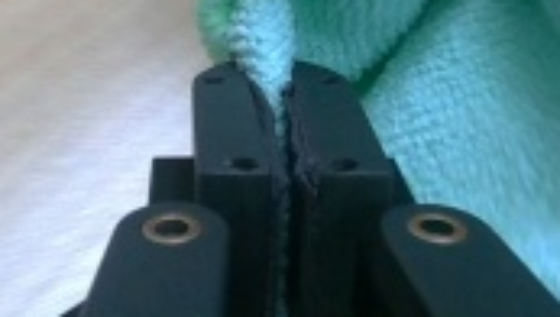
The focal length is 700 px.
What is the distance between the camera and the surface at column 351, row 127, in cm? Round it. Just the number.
9

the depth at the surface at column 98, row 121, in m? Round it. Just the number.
0.13

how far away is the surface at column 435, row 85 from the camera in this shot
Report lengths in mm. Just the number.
113

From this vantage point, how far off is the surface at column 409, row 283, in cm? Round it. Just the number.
7

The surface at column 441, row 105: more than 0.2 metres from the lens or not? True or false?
false

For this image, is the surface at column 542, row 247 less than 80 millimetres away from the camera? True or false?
false

